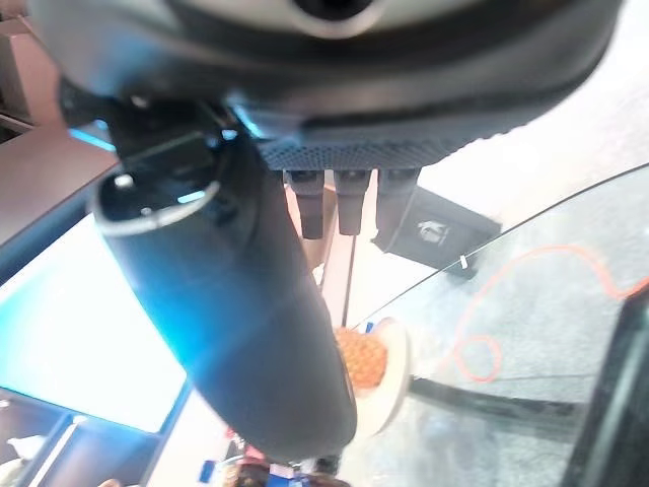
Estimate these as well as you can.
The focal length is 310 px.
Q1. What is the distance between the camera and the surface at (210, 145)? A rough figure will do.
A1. 48 millimetres from the camera.

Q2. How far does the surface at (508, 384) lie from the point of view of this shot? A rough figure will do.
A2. Around 301 millimetres.

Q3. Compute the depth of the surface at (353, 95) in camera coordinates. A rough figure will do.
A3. Looks like 46 millimetres.

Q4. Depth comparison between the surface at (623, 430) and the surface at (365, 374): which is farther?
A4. My answer is the surface at (365, 374).

